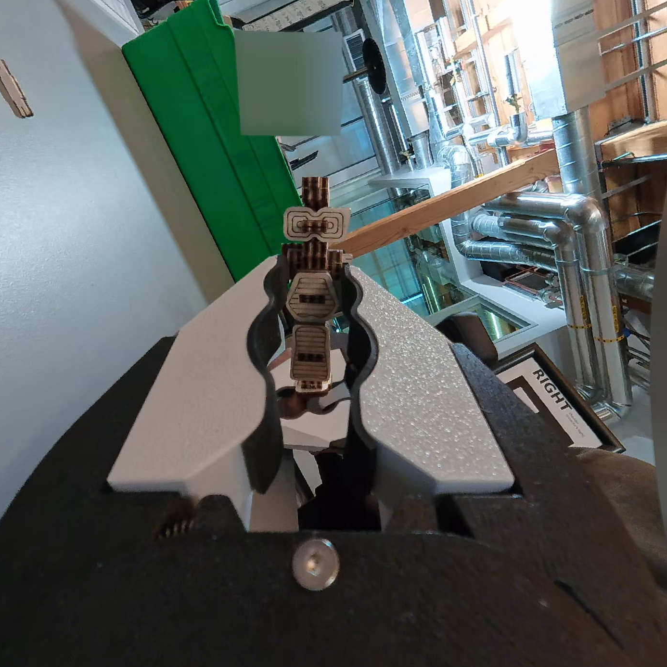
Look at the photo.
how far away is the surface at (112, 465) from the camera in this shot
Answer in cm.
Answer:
6.7 centimetres
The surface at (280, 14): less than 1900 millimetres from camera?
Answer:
Yes
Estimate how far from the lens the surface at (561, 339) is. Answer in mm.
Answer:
3244 millimetres
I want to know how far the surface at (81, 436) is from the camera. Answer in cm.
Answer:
7.1 centimetres
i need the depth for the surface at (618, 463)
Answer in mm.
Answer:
366 millimetres
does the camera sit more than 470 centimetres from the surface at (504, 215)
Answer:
No
